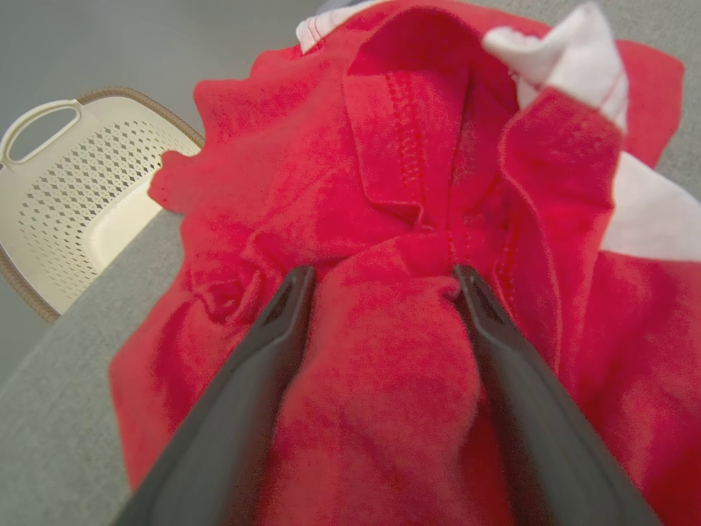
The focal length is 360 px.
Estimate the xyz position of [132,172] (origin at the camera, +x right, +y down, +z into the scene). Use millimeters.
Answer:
(-315, -132, 551)

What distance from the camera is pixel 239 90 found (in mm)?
152

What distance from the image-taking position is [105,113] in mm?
488

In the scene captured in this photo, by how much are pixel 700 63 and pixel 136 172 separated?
629 millimetres

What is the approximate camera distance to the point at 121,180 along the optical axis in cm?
54.5

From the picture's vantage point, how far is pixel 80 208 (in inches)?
20.55

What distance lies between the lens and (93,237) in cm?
53.7

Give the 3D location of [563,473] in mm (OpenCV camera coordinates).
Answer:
(33, 33, 52)

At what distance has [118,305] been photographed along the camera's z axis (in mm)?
142

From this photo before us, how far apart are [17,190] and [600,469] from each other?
1.965ft

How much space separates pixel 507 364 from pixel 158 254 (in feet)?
0.43

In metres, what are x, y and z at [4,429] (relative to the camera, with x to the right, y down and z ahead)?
(-0.113, 0.054, 0.125)

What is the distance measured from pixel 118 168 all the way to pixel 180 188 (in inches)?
18.52

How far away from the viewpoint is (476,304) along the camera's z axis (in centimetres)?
8.5

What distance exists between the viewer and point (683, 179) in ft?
0.37

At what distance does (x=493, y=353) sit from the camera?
7.3 centimetres
